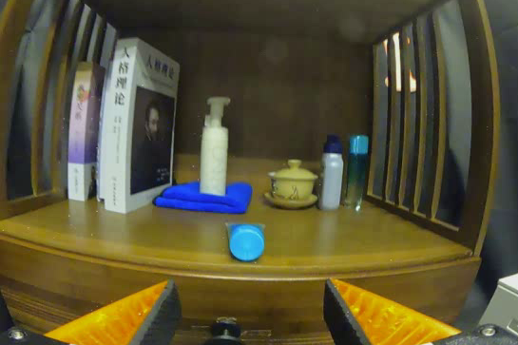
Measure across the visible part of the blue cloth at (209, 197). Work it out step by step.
Actual size ≈ 14.1 cm
Edges: (159, 196), (250, 198)
Size in pixels = √((250 − 159)² + (198 − 196)²) = 91 px
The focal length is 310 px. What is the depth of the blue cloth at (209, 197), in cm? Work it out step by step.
Depth = focal length × actual size / size in pixels = 310 × 14.1 / 91 = 48.0 cm
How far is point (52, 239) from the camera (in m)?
0.255
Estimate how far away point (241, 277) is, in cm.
24.6
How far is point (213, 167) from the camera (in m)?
0.506
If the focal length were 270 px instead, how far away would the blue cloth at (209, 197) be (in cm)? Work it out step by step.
Depth = focal length × actual size / size in pixels = 270 × 14.1 / 91 = 41.8 cm
